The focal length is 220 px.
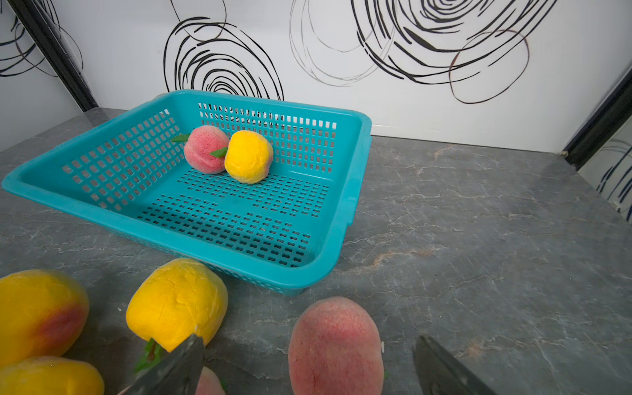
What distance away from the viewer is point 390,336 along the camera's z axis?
0.711 ft

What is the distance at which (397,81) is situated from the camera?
0.46 metres

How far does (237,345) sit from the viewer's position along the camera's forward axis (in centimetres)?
21.3

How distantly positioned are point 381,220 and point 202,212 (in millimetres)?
264

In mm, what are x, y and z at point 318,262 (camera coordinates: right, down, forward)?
(6, 43, 155)

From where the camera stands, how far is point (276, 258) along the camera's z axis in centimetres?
27.3

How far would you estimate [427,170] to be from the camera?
397mm

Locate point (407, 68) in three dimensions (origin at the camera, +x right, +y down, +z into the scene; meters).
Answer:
(0.196, -0.238, 0.439)

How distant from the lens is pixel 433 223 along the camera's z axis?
1.030ft

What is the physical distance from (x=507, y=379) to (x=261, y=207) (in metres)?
0.31

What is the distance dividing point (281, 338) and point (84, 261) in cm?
27.0

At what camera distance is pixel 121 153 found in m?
0.32

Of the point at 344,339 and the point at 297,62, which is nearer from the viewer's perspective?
the point at 344,339

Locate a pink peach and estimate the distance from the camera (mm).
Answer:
[335,345], 153 mm

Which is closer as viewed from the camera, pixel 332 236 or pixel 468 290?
pixel 332 236

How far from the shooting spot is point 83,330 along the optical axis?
0.22 m

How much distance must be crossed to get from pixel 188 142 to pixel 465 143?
56.0cm

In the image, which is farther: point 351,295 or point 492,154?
point 492,154
